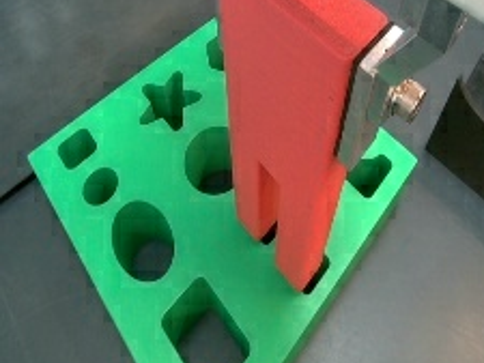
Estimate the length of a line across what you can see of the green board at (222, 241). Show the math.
True size ≈ 24.3 cm
Endpoints: (58, 133), (324, 308)
Apparent size = √((324 - 58)² + (308 - 133)²) = 318 px
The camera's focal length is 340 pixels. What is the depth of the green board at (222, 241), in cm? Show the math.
Depth = focal length × true size / apparent size = 340 × 24.3 / 318 = 26.0 cm
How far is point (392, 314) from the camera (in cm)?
26.9
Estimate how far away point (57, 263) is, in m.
0.284
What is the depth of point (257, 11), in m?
0.126
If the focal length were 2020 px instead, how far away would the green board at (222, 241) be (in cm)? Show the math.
Depth = focal length × true size / apparent size = 2020 × 24.3 / 318 = 154.4 cm
